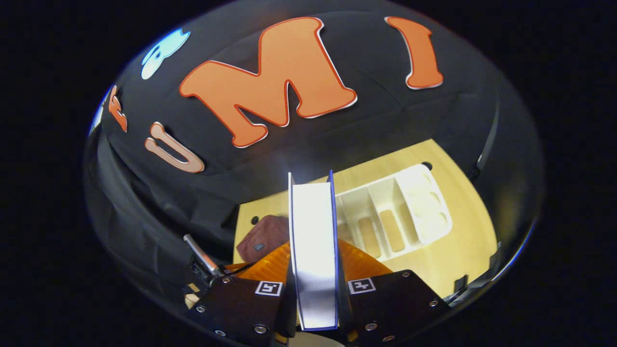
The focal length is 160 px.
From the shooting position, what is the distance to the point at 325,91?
0.30 m

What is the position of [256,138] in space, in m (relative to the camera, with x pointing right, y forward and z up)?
(-0.144, 0.395, 0.122)

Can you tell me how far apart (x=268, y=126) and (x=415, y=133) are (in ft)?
1.79

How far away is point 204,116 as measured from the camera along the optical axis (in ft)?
0.97

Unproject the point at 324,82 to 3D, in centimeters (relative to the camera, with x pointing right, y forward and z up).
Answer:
(3.4, 27.8, 23.8)

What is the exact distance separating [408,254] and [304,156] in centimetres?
51.2

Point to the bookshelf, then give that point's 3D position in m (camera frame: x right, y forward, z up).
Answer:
(393,217), at (0.295, 0.470, -0.157)

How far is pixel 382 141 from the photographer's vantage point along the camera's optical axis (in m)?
0.51

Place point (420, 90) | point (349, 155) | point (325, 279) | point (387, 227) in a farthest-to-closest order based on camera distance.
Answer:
point (349, 155), point (387, 227), point (420, 90), point (325, 279)

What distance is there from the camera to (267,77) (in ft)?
0.82

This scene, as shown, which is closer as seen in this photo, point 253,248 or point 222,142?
point 222,142

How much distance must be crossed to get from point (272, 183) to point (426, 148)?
29.15 inches

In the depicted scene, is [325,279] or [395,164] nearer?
[325,279]

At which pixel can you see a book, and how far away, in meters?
(313, 250), 0.111 meters

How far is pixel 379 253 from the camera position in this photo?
41.2 cm

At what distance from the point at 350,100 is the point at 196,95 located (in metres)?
0.38

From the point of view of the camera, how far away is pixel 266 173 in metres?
0.56

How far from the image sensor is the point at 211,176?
20.24 inches

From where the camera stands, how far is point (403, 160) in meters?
0.59
